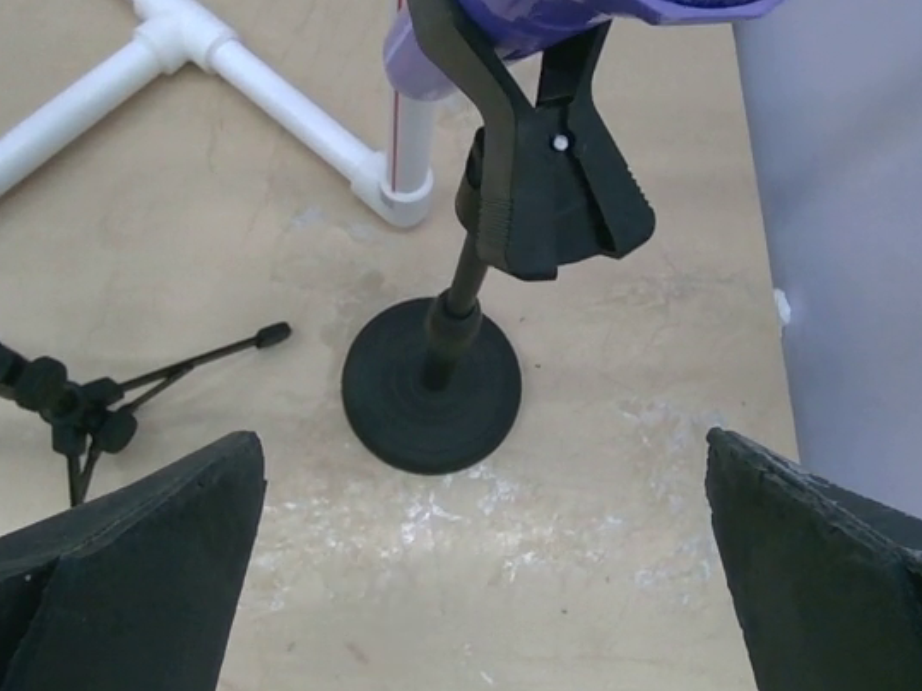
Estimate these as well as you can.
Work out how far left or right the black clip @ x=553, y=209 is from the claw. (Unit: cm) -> Right 1.6 cm.
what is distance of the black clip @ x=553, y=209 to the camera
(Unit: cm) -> 17.0 cm.
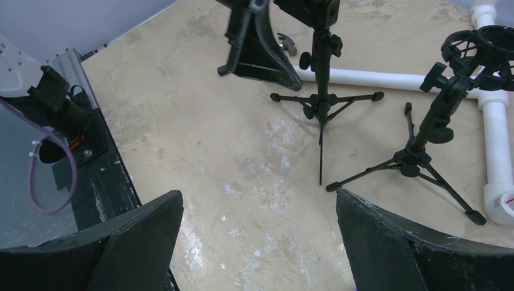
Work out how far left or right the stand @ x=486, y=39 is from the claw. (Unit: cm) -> Right 22.6 cm.
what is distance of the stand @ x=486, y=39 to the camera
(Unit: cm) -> 25.9 cm.
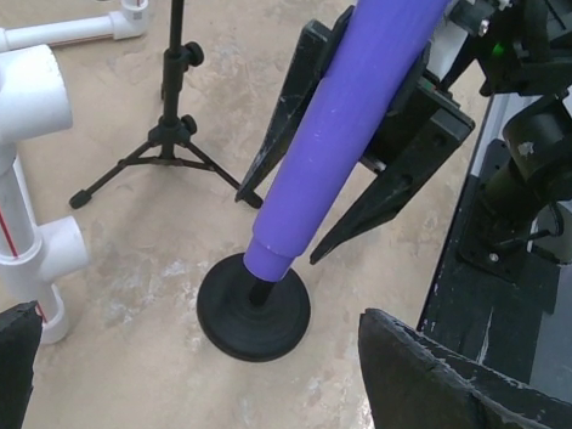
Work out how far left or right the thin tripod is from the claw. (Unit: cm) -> Left 4.7 cm.
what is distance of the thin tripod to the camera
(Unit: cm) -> 52.5 cm.
